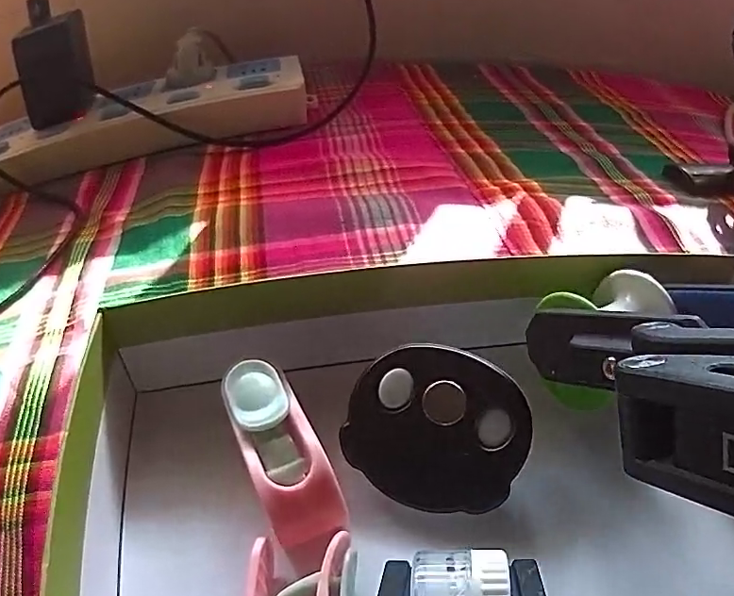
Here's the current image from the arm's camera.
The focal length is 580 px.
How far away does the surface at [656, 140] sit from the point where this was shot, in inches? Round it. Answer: Approximately 13 in.
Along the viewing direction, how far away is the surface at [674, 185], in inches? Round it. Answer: Depth: 11 in.
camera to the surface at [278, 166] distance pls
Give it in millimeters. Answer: Estimated at 288 mm.
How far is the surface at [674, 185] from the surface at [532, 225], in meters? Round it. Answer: I get 0.12 m.
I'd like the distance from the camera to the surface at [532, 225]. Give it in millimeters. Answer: The camera is 241 mm from the surface at [532, 225].
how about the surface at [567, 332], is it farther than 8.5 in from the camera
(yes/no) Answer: No.
